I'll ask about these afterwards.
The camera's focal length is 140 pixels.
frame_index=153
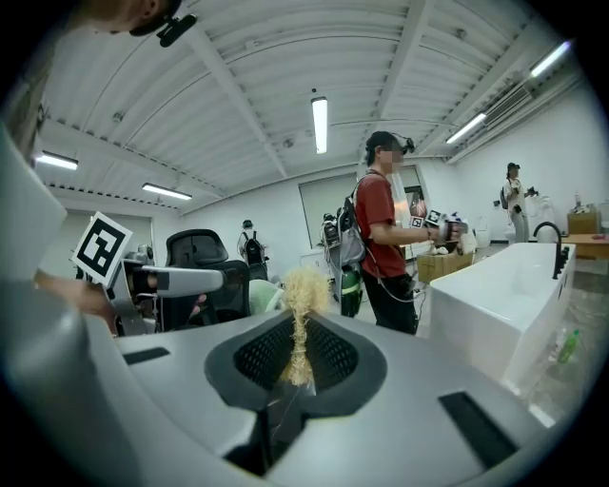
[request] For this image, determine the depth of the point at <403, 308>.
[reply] Approximately 0.61 m.
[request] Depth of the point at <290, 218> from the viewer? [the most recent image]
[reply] Approximately 3.59 m.
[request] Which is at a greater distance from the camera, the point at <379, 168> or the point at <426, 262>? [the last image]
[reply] The point at <426, 262>.
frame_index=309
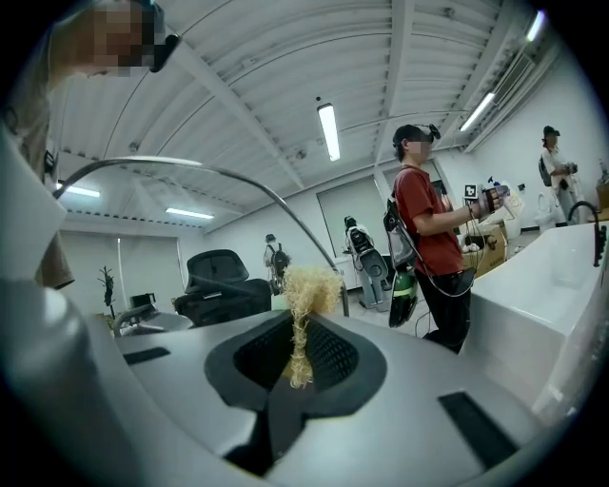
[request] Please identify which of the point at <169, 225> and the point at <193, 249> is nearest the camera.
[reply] The point at <169, 225>.
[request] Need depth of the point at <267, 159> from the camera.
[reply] Approximately 2.36 m.
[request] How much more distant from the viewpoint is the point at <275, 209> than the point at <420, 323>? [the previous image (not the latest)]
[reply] Approximately 2.56 m.
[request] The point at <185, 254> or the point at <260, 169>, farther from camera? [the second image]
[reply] The point at <185, 254>.
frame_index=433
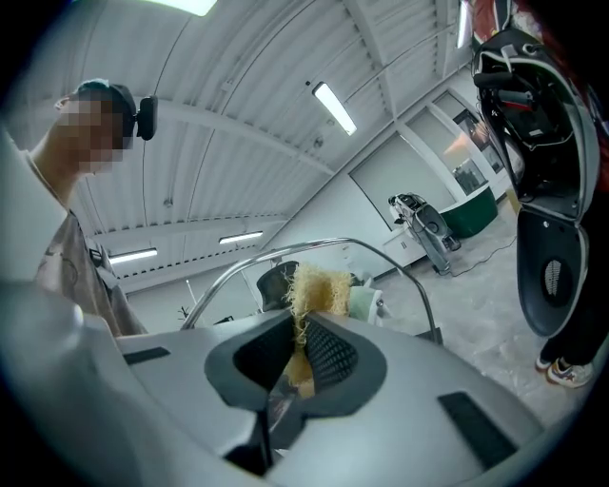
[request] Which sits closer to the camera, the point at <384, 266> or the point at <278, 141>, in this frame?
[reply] The point at <278, 141>.
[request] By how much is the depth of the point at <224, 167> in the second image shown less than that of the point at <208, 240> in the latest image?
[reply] 1.02 m.
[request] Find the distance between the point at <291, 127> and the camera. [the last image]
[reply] Approximately 1.78 m.
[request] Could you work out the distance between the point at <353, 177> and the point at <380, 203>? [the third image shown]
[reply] Approximately 0.90 m.
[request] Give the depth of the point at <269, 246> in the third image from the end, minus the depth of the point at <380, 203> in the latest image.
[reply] 0.60 m.
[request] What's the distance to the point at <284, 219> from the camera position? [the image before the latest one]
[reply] Approximately 3.78 m.
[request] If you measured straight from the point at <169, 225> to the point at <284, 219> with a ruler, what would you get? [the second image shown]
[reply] Approximately 3.48 m.
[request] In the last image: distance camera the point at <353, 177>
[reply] Approximately 3.25 m.
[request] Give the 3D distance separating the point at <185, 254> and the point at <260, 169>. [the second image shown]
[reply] Approximately 3.52 m.
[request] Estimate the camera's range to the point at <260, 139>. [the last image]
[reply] Approximately 1.52 m.
